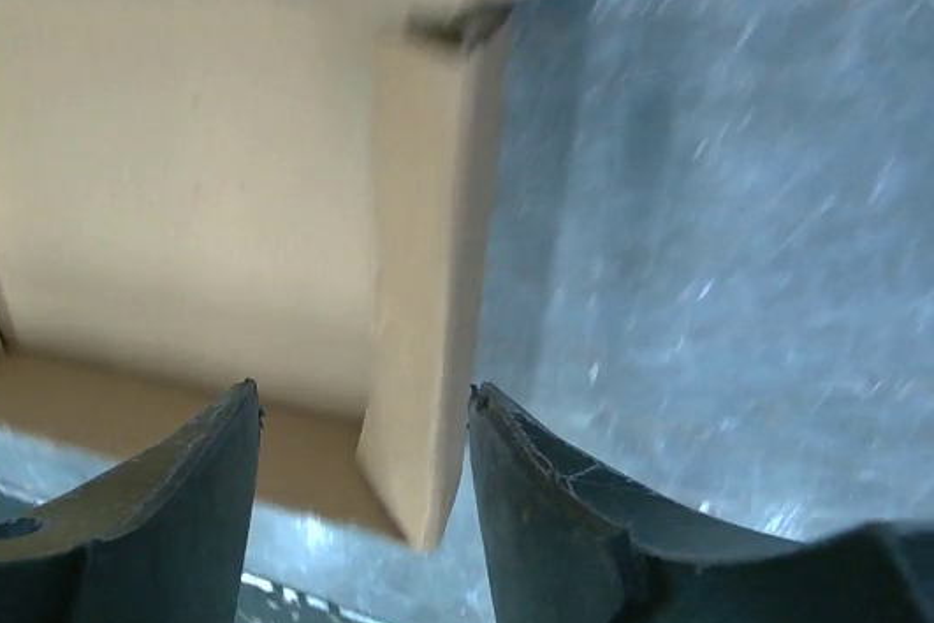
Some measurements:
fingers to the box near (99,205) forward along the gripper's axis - 147mm
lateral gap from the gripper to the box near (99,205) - left: 116mm
